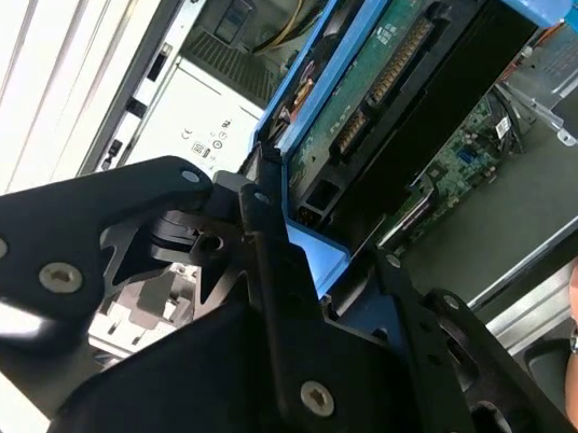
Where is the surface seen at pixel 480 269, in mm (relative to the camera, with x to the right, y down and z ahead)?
(178, 50, 402)

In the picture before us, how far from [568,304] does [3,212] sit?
28.06 inches

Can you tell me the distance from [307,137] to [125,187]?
0.248 feet

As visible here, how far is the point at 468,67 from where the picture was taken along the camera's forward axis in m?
0.109

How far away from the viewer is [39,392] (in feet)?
0.193

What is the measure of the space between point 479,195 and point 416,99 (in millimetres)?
400

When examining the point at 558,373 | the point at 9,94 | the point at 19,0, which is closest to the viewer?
the point at 19,0

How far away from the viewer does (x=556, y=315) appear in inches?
24.66

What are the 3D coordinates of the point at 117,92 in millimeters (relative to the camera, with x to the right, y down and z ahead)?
(-111, -81, 273)

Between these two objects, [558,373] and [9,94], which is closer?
[9,94]

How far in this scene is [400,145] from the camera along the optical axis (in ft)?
0.392

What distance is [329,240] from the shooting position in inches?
5.07

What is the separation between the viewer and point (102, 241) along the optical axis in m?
0.086

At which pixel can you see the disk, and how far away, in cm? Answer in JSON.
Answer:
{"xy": [409, 66], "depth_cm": 11.2}

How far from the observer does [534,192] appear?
405mm

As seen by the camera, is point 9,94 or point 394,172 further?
point 9,94

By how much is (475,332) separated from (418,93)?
0.211 ft

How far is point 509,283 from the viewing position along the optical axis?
36.5cm
